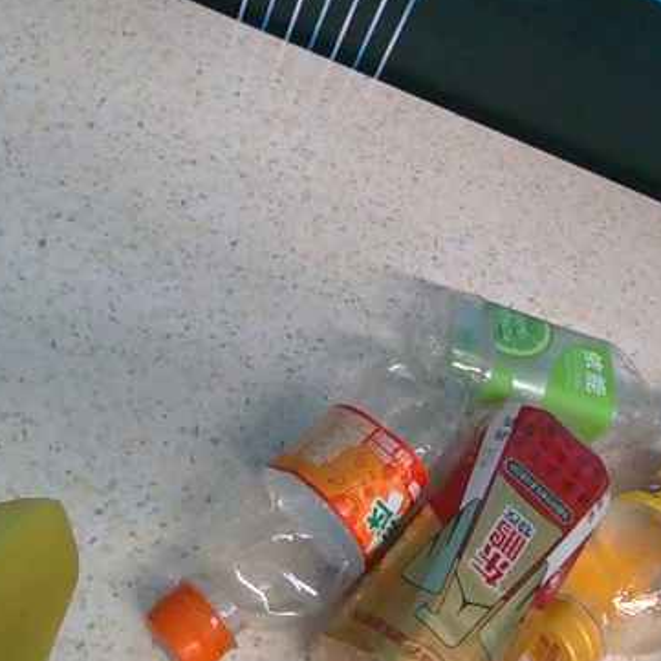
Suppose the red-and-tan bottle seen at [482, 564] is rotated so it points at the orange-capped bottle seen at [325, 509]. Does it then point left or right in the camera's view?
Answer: left
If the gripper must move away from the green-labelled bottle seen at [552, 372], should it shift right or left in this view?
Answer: left
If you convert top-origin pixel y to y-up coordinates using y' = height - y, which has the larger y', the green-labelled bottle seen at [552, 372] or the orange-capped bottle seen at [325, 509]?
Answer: the green-labelled bottle
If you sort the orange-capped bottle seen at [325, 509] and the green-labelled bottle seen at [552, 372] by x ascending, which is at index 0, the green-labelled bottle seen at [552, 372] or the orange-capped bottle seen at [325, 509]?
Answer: the orange-capped bottle
